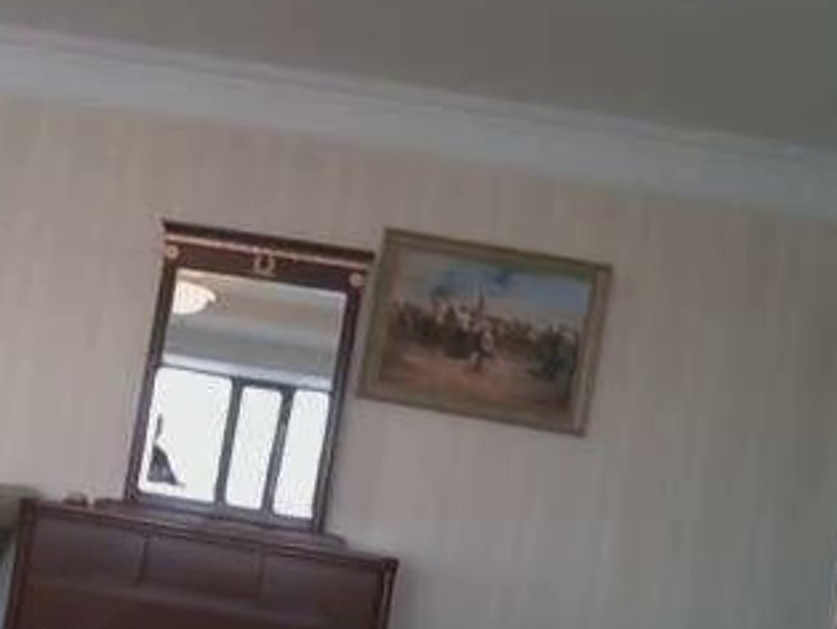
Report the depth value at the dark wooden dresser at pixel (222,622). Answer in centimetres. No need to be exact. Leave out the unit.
320
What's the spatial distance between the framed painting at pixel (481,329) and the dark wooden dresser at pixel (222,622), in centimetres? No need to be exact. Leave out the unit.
139
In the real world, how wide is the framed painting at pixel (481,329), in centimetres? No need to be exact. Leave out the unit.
80
